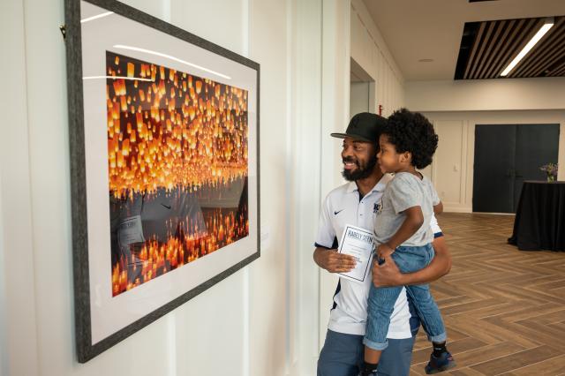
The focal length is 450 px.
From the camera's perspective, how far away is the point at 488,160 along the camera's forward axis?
41.3 feet

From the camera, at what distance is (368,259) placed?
2.00 metres

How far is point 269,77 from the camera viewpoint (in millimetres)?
2279

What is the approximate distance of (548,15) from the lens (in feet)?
20.3

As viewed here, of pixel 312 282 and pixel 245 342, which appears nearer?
pixel 245 342

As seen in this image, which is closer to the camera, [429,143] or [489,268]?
[429,143]

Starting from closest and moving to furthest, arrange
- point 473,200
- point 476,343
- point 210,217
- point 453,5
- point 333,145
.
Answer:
point 210,217 < point 333,145 < point 476,343 < point 453,5 < point 473,200

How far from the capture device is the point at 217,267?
1.70 metres

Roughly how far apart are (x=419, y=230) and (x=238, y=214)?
0.80m

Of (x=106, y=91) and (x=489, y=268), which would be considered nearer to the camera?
(x=106, y=91)

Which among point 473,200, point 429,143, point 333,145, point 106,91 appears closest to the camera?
point 106,91

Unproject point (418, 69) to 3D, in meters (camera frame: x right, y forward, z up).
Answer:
(3.13, 10.41, 2.73)

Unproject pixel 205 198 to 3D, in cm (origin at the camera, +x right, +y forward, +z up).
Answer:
(-27, 158, -4)

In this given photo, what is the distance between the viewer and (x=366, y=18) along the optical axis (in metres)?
5.93

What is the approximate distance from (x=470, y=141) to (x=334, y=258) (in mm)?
11936

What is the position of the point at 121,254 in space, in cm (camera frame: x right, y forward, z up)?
(-41, 115, -17)

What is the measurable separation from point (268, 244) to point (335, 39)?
4.58ft

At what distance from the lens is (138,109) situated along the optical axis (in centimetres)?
120

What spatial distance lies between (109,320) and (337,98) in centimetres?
221

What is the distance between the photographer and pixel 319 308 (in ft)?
9.72

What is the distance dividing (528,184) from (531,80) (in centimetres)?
456

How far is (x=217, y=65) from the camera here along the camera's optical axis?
5.37 ft

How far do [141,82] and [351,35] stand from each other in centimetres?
408
